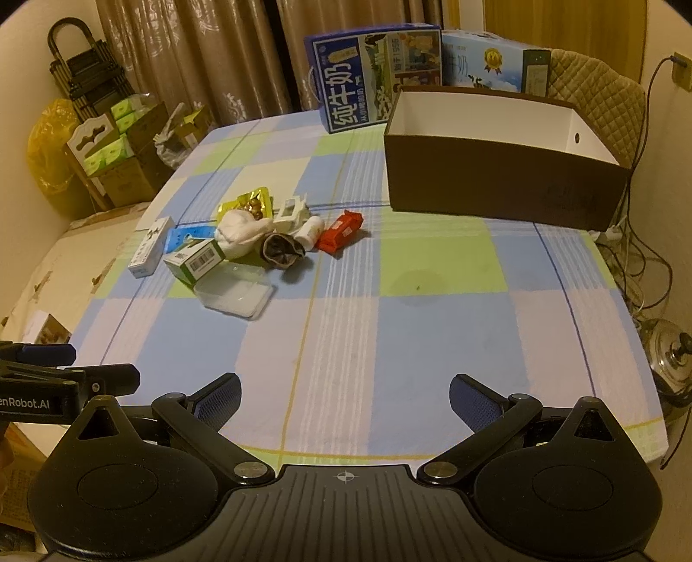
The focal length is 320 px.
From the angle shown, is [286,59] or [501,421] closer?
[501,421]

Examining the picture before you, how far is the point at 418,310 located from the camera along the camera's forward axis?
33.6 cm

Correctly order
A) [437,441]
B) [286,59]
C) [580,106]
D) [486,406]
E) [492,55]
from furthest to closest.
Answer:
1. [286,59]
2. [580,106]
3. [492,55]
4. [437,441]
5. [486,406]

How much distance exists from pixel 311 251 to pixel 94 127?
1523mm

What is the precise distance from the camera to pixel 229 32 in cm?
112.2

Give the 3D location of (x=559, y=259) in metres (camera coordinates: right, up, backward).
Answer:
(0.276, 0.051, -0.347)

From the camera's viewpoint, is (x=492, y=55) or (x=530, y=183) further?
(x=492, y=55)

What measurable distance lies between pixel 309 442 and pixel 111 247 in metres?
1.191

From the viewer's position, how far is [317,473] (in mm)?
57

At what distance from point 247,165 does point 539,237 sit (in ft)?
1.812

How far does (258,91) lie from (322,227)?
1413 millimetres

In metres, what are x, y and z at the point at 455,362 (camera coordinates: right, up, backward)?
(0.106, -0.060, -0.293)

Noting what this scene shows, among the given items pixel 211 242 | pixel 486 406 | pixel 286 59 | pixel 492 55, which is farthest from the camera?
pixel 286 59

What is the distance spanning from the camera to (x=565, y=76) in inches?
20.16

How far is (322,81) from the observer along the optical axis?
54.1 centimetres

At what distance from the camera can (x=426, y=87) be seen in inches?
18.85

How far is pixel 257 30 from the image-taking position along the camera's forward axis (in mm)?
1104

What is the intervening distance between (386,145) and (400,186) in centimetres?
6.3

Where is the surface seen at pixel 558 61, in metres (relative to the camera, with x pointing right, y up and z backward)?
(0.523, 0.580, -0.492)

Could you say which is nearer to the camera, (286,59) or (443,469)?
(443,469)

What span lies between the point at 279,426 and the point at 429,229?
30.2 centimetres

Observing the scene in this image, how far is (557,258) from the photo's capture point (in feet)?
1.145

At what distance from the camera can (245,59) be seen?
4.026 ft
